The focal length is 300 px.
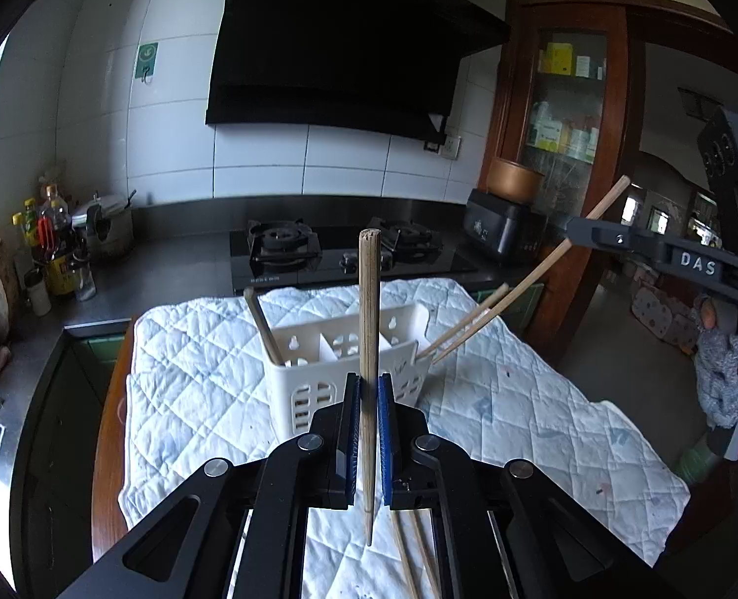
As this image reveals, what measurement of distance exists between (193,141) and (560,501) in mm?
1118

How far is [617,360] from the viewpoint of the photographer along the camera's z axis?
193.5 centimetres

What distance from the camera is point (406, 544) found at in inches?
9.02

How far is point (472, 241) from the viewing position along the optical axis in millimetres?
1124

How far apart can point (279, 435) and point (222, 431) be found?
3.23 inches

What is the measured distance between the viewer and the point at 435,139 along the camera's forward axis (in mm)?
1078

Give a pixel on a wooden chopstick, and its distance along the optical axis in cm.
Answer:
(369,308), 11.2 cm

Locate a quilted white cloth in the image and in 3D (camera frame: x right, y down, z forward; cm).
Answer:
(194,372), at (-26.0, 10.7, 39.1)

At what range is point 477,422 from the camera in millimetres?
388

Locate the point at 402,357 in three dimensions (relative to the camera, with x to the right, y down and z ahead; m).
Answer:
(0.034, 0.059, 0.305)

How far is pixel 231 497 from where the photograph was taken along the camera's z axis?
0.054 m

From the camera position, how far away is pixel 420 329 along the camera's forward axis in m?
0.371

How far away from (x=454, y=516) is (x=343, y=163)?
115.5 centimetres

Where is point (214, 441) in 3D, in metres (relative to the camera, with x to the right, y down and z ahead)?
(-0.186, 0.169, 0.302)

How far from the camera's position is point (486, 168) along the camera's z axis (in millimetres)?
1281

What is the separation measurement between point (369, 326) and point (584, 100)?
1.381 m

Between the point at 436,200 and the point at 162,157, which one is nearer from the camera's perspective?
the point at 162,157

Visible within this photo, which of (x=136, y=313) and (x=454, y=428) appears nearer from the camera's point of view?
(x=454, y=428)

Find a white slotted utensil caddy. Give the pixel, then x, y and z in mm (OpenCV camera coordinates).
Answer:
(339, 361), at (-25, 53, 259)

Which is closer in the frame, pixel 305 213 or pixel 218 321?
pixel 218 321
